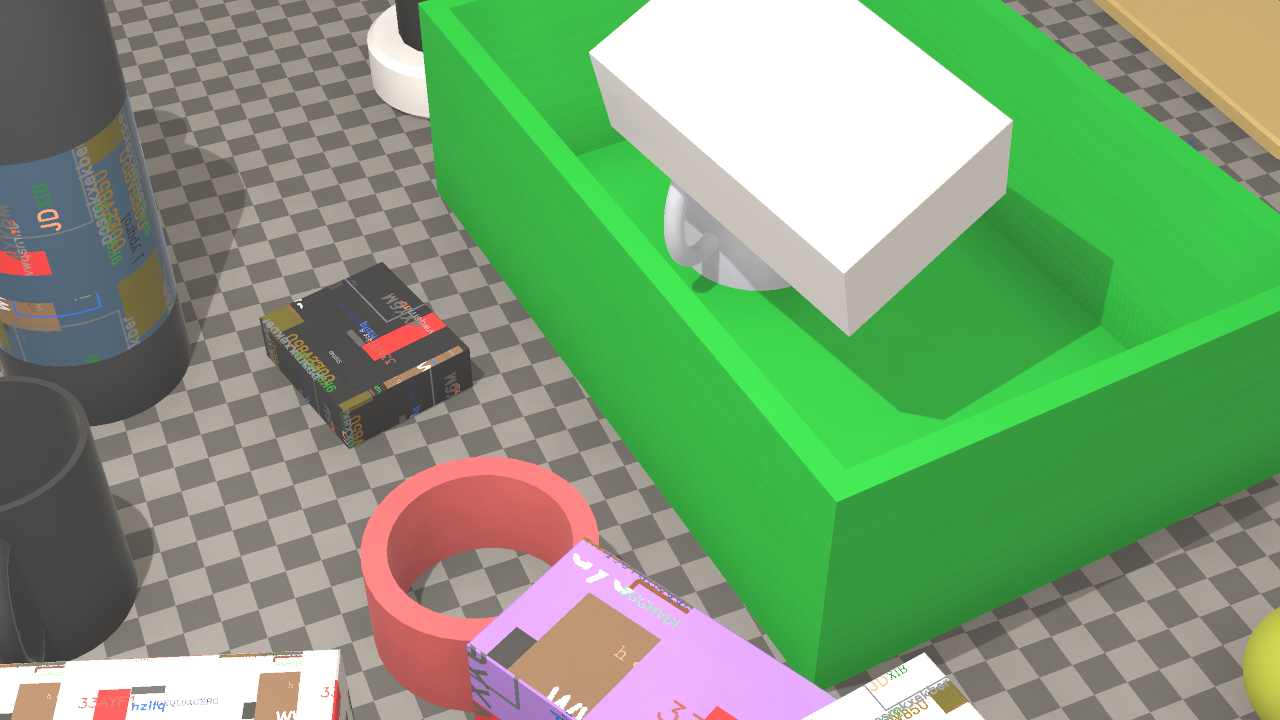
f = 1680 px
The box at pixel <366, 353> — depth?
Around 79.9 centimetres

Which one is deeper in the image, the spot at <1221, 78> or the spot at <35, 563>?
The spot at <1221, 78>

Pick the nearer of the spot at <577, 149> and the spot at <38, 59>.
The spot at <38, 59>

